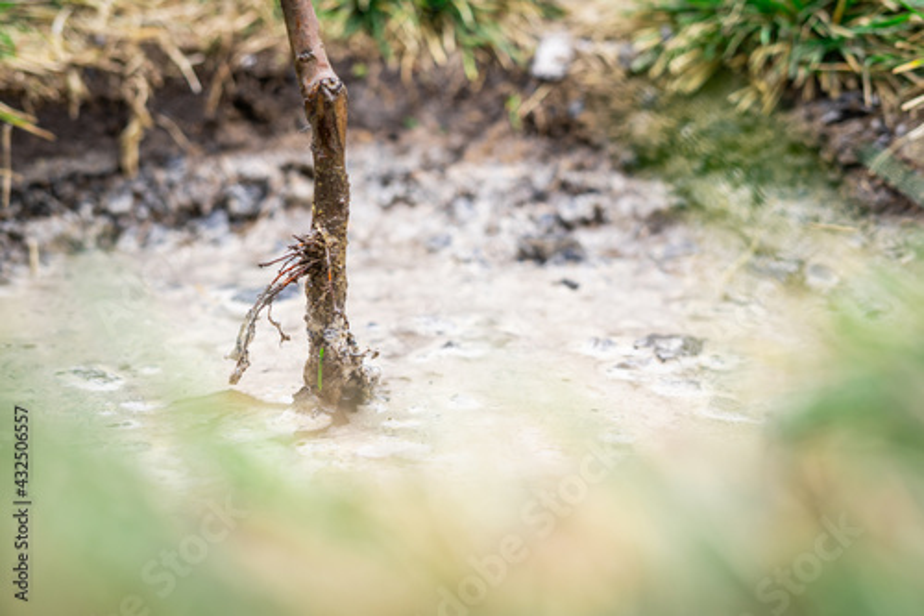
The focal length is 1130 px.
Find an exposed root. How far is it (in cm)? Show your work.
Location: (267, 298)
Edge pixels: (230, 380), (316, 234)
Apparent span = sqrt((316 - 230)^2 + (380 - 234)^2) = 169 px
Actual span ≈ 9.5 cm
Distance from the camera = focal length * actual span / apparent span = 1130 * 9.5 / 169 = 63.5 cm
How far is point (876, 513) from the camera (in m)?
0.420
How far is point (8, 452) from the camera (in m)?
0.430
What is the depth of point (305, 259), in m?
0.635
